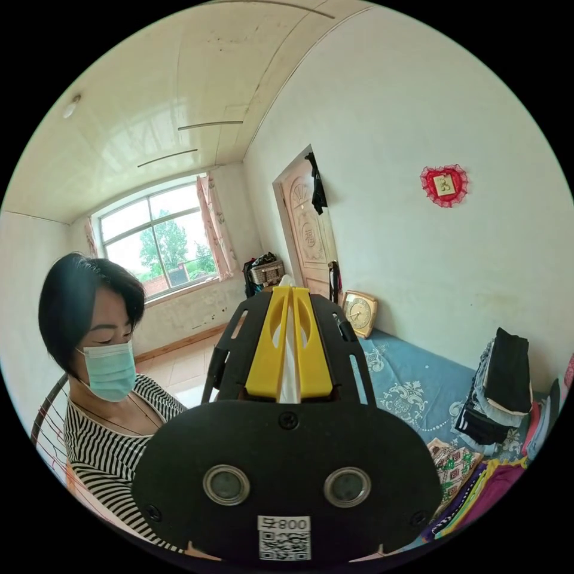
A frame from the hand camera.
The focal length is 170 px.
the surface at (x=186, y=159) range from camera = 2.26 m.
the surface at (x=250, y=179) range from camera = 3.06 m.
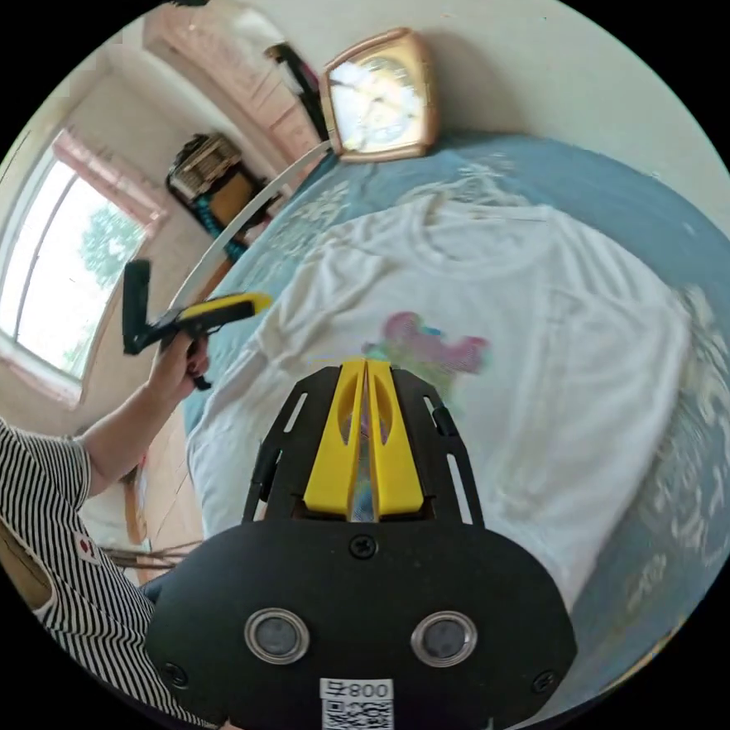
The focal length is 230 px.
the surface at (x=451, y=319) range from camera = 0.26 m.
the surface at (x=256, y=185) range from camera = 1.70 m.
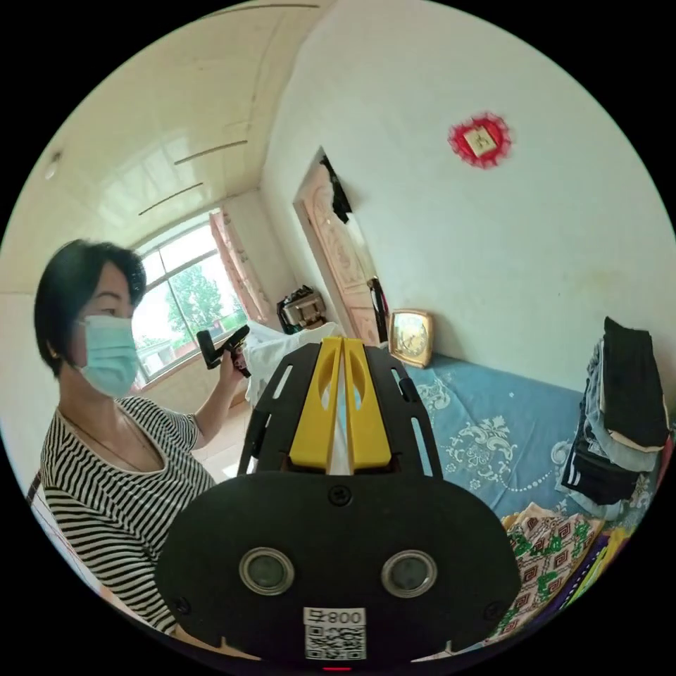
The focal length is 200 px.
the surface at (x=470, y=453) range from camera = 0.64 m.
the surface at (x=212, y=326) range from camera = 3.35 m.
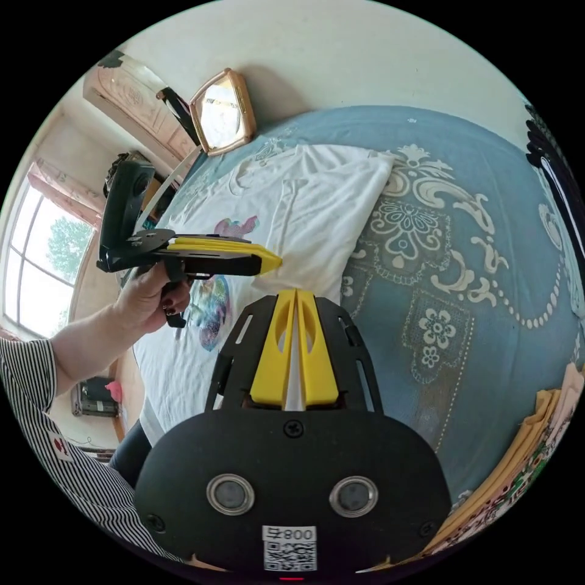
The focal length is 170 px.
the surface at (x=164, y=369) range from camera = 0.30 m.
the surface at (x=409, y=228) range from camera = 0.18 m.
